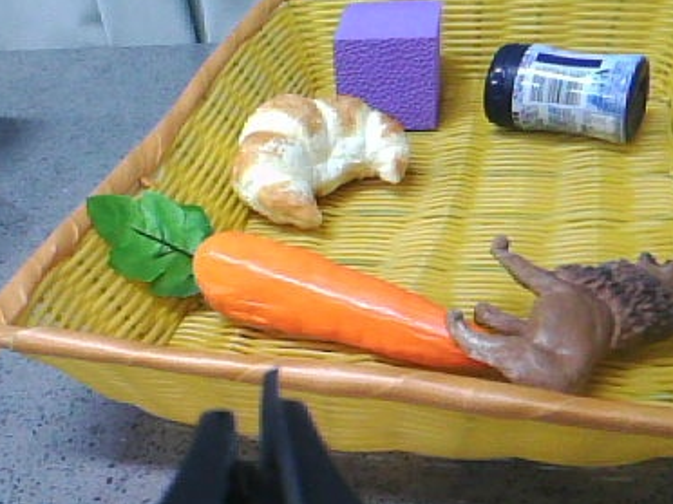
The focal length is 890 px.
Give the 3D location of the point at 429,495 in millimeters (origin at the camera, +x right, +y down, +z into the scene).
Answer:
(33, 88, 329)

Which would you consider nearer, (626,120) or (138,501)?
(138,501)

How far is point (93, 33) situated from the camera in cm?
77.2

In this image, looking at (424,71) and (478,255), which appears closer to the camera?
(478,255)

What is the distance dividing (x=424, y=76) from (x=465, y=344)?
0.227m

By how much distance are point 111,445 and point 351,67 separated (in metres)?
0.269

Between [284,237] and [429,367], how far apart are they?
0.433 feet

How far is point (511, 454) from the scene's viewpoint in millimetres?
314

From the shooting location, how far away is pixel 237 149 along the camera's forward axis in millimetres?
482

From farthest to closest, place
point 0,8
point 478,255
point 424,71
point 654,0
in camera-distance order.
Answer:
point 0,8, point 654,0, point 424,71, point 478,255

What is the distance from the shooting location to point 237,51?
21.19 inches

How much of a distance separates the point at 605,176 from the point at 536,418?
0.246 meters

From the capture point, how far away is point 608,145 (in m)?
0.511

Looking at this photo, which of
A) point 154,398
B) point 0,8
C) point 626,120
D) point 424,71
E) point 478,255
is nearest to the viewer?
point 154,398

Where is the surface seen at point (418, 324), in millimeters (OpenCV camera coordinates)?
(32, 29, 359)

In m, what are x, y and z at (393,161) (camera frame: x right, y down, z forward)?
(0.030, -0.049, 0.485)

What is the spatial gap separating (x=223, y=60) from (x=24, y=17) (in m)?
0.340

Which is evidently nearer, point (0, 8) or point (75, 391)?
point (75, 391)

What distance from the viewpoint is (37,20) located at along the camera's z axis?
2.538 feet

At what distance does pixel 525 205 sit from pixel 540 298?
0.130m

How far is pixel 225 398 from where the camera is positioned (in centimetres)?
30.9

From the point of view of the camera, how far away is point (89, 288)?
1.213ft

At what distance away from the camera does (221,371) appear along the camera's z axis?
11.44 inches
